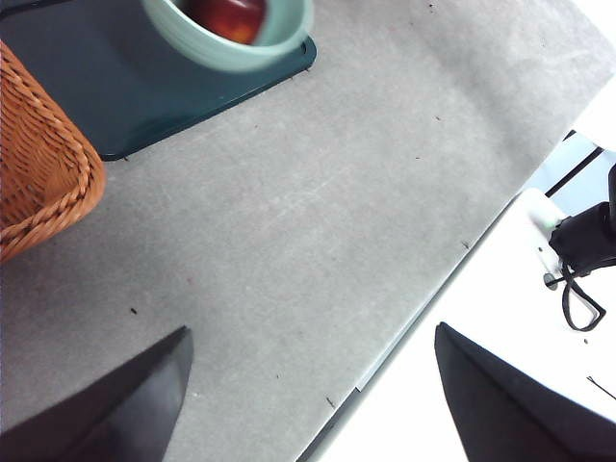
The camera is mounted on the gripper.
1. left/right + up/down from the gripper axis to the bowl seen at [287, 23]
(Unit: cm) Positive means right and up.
(-2.6, 10.7)
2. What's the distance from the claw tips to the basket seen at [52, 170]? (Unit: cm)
24.7
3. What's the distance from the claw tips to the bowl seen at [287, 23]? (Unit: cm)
33.8
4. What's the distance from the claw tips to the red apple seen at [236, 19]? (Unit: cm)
34.4
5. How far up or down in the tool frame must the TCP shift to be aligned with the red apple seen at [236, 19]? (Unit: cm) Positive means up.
11.0
